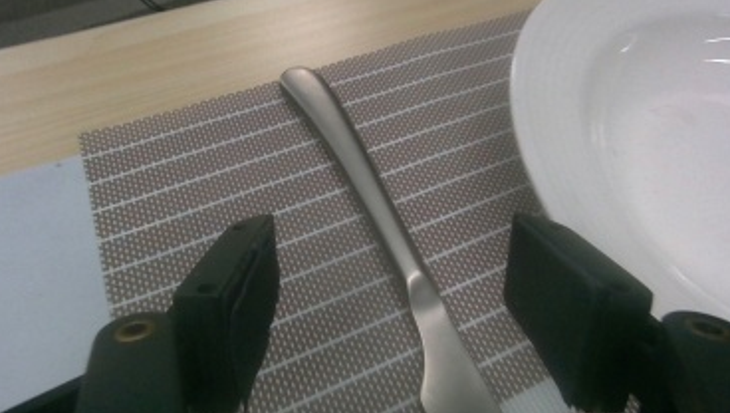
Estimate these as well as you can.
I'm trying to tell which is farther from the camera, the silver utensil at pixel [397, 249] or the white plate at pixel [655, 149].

For the silver utensil at pixel [397, 249] versus the white plate at pixel [655, 149], the deeper object is the white plate.

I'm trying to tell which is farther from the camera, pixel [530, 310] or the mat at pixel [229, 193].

For pixel [530, 310] versus the mat at pixel [229, 193], the deeper object is the mat at pixel [229, 193].

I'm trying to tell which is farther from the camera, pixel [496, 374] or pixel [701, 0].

For pixel [496, 374] versus pixel [701, 0], the deeper object is pixel [701, 0].

